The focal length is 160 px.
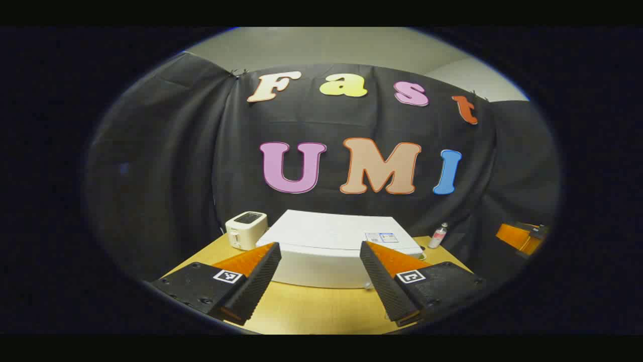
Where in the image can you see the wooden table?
(311,311)

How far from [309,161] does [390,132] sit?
1.281 feet

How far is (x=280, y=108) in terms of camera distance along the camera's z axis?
67.9 centimetres

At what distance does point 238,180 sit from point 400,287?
31.39 inches

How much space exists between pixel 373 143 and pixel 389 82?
1.353 feet

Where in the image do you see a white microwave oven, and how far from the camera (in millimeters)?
(332, 249), 373 millimeters

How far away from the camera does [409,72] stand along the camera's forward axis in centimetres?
58.6

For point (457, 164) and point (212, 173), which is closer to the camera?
point (457, 164)

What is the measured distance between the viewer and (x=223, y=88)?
0.65 meters

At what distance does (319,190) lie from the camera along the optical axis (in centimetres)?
68.5

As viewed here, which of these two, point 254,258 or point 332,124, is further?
point 332,124

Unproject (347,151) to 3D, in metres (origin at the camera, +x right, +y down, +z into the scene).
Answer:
(0.110, -0.152, 0.664)

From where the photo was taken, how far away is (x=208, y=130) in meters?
0.65

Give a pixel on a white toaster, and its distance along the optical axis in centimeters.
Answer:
(244, 230), 54.1 centimeters

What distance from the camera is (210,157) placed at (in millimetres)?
708

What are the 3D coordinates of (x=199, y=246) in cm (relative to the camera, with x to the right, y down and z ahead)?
(-68.4, 40.1, 63.0)

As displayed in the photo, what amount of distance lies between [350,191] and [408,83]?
2.372 feet

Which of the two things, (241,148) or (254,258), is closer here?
(254,258)

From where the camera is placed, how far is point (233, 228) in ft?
1.77

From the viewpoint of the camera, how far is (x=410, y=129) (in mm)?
634
